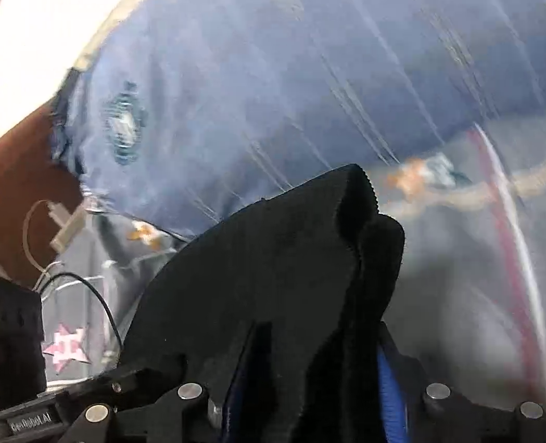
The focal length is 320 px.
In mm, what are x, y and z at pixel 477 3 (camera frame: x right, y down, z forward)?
(226, -264, 253)

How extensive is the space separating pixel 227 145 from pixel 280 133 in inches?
3.54

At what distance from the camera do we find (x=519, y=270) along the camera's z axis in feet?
0.523

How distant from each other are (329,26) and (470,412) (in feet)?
1.366

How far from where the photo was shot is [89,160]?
2.094ft

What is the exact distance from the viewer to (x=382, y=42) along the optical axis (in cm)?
33.1

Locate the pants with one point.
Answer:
(283,275)

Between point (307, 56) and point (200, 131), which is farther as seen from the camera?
point (200, 131)

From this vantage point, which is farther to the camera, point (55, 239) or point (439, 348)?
point (55, 239)

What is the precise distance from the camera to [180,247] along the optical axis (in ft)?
2.047

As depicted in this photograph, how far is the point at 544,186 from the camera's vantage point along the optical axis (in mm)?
186

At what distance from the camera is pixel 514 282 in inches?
6.19

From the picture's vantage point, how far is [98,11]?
2.163 feet

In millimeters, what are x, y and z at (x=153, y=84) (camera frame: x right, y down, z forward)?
(-212, -240, 499)

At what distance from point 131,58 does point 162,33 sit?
0.289 ft

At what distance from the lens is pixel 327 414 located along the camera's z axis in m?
0.080

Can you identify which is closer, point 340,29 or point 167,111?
point 340,29

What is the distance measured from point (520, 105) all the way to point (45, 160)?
0.999 m
